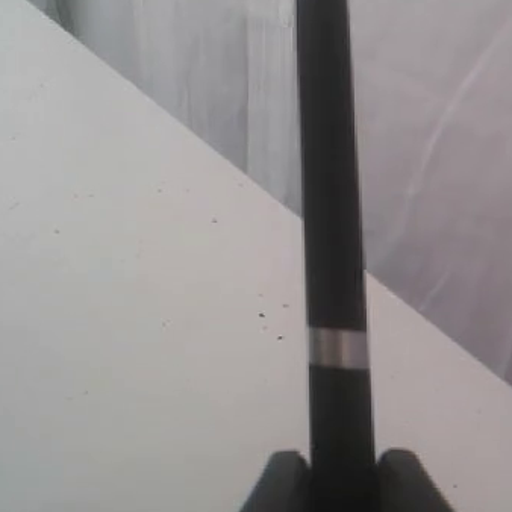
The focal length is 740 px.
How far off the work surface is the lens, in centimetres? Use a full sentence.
The lens's height over the work surface is 26.3 cm.
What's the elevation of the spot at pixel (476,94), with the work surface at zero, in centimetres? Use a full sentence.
The spot at pixel (476,94) is 7.6 cm above the work surface.
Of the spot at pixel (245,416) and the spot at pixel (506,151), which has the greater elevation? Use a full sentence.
The one that's higher is the spot at pixel (506,151).
